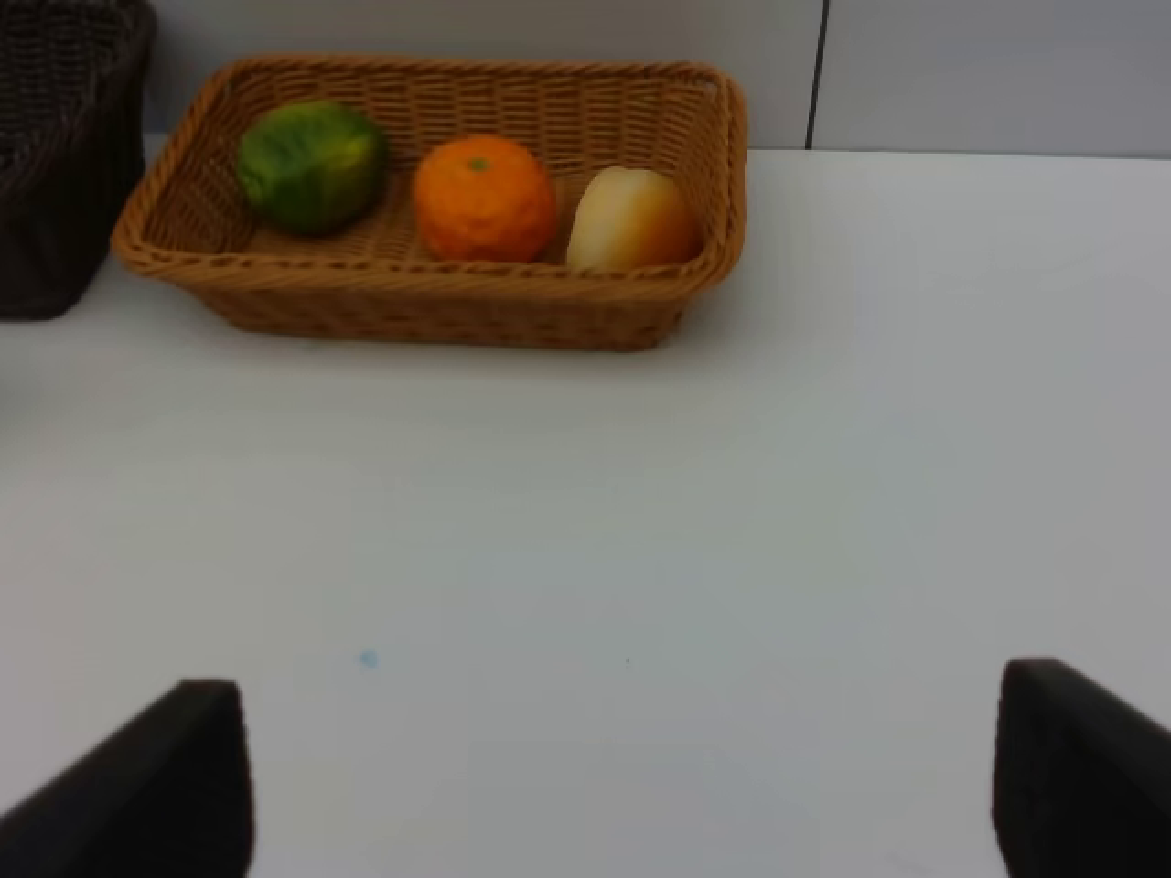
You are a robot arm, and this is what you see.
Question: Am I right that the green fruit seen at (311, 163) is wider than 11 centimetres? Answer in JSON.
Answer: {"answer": false}

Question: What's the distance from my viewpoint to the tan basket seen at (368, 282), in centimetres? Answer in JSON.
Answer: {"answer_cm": 49.3}

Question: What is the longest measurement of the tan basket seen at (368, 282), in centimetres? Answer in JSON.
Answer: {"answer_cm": 29.5}

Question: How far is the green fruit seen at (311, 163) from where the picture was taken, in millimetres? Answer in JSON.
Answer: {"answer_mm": 564}

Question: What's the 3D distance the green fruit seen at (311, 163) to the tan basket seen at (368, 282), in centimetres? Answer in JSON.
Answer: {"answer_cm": 10.8}

